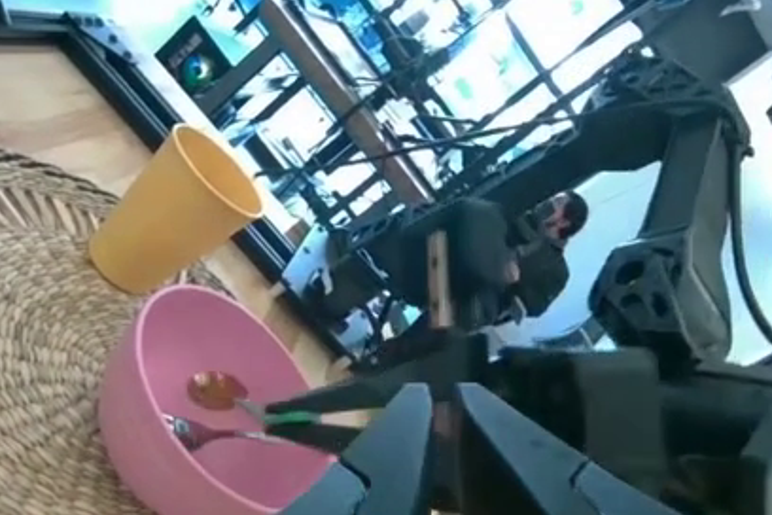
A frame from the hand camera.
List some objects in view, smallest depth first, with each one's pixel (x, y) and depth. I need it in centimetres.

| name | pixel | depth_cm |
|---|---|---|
| metal spoon | [192, 434] | 39.5 |
| yellow cup | [193, 194] | 39.6 |
| metal spoon | [212, 390] | 40.9 |

